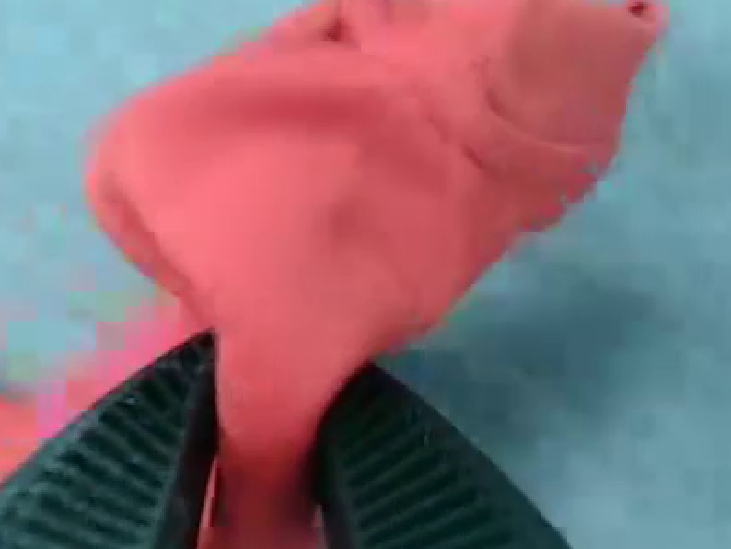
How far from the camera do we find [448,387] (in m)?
0.23

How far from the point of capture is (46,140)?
0.792 feet

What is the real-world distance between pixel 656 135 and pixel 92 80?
16.0 centimetres

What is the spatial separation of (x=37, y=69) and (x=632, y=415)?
19.4 centimetres

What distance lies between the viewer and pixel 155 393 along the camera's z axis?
0.12 metres

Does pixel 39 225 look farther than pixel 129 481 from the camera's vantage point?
Yes

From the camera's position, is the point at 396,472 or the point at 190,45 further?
the point at 190,45

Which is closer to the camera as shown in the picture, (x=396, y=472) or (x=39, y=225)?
(x=396, y=472)

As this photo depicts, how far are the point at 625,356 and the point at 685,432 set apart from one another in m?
0.02

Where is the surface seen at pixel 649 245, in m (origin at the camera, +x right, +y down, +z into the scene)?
(0.075, -0.008, 0.226)

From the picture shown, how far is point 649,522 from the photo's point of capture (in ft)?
0.73

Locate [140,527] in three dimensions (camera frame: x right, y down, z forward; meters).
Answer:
(-0.024, 0.027, 0.091)

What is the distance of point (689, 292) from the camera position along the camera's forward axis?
0.738ft

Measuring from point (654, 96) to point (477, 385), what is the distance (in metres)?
0.09

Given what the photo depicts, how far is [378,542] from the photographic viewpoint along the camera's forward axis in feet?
0.31

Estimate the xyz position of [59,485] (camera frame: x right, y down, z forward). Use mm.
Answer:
(-34, 24, 95)

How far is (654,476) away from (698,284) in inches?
2.00

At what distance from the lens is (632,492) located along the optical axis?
225mm

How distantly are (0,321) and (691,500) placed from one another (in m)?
0.20

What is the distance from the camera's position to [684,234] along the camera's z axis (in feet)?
0.74

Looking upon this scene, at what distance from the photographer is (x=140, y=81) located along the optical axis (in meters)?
0.24
